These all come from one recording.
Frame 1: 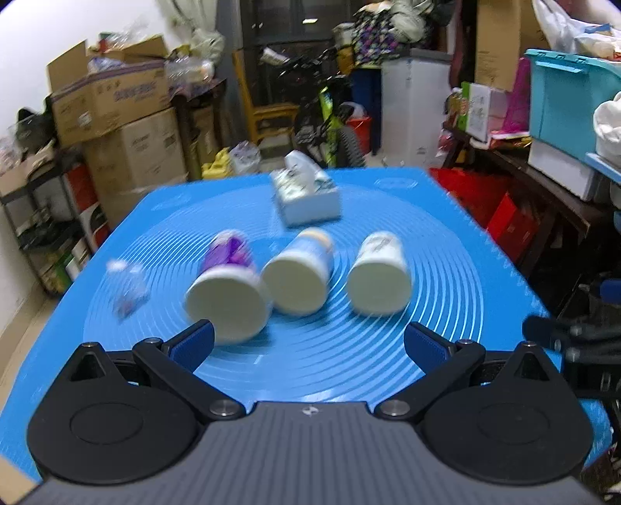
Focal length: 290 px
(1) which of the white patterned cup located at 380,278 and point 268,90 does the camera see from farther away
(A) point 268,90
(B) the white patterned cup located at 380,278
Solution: (A) point 268,90
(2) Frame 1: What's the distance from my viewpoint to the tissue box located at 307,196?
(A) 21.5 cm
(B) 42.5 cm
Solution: (B) 42.5 cm
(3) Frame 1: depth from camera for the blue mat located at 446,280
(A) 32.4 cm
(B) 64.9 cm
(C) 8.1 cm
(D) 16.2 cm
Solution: (A) 32.4 cm
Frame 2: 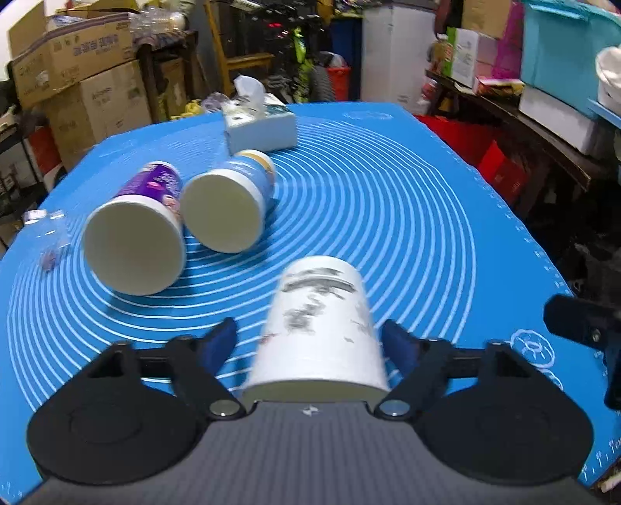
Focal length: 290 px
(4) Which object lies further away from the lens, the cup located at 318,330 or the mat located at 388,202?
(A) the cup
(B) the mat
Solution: (B) the mat
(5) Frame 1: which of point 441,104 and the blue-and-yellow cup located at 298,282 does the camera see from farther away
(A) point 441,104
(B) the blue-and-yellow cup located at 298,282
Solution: (A) point 441,104
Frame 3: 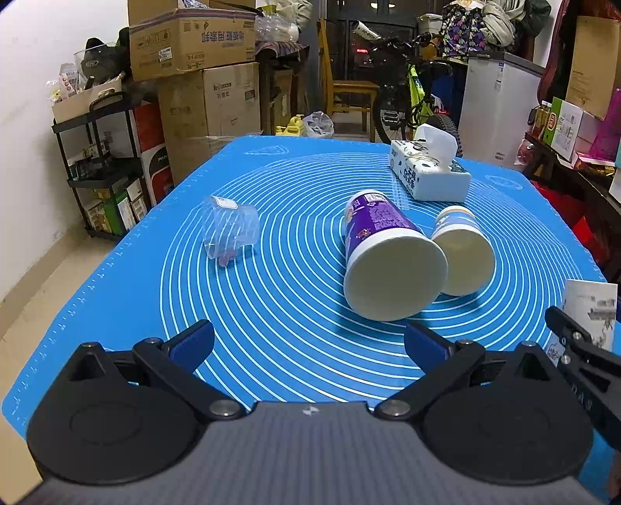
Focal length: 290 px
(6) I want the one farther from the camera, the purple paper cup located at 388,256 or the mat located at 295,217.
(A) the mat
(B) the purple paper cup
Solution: (A) the mat
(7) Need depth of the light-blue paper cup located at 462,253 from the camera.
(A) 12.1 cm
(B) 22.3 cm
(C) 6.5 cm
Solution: (B) 22.3 cm
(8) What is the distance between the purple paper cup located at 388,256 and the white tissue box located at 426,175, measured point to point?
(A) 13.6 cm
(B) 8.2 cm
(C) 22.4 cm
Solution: (C) 22.4 cm
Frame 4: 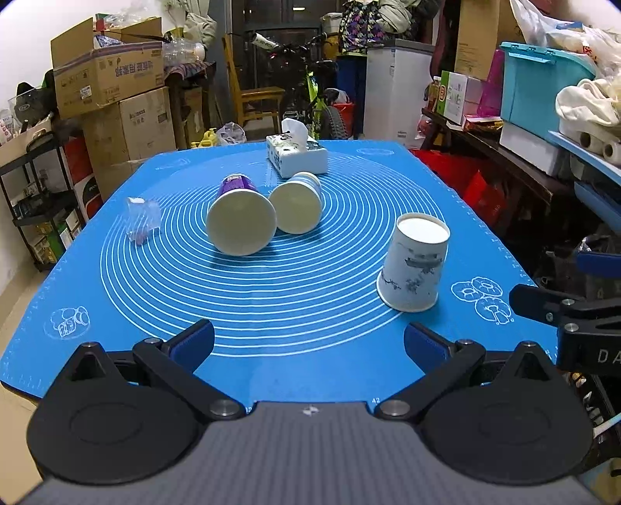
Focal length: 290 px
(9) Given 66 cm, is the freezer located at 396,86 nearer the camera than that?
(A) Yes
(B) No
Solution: (B) No
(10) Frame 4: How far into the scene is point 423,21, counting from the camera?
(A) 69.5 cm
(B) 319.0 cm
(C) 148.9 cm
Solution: (C) 148.9 cm
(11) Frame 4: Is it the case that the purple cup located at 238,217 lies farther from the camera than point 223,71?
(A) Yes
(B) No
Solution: (B) No
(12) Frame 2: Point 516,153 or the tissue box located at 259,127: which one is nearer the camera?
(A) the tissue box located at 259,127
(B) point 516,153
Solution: (A) the tissue box located at 259,127
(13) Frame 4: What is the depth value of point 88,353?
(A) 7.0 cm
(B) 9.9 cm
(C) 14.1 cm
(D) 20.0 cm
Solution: (A) 7.0 cm
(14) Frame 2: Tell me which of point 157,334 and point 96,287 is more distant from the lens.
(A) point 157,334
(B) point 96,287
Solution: (B) point 96,287
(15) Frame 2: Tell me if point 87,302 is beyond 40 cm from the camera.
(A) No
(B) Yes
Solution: (A) No
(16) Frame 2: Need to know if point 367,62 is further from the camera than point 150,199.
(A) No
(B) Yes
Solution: (B) Yes
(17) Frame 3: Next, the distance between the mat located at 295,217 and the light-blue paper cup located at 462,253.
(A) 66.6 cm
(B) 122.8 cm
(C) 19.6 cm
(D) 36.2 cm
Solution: (C) 19.6 cm
